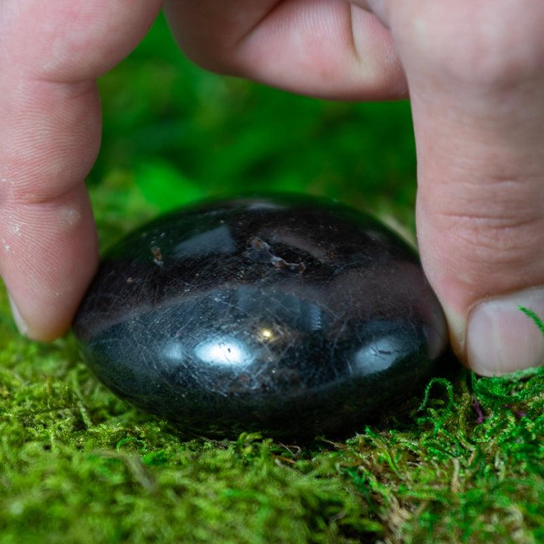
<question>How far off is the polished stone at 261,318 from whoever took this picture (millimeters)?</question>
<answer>I'd say 167 mm.</answer>
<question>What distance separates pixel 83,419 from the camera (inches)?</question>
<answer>About 7.0 in from the camera.</answer>
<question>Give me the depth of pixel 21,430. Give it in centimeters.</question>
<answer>Its depth is about 17.2 cm.</answer>
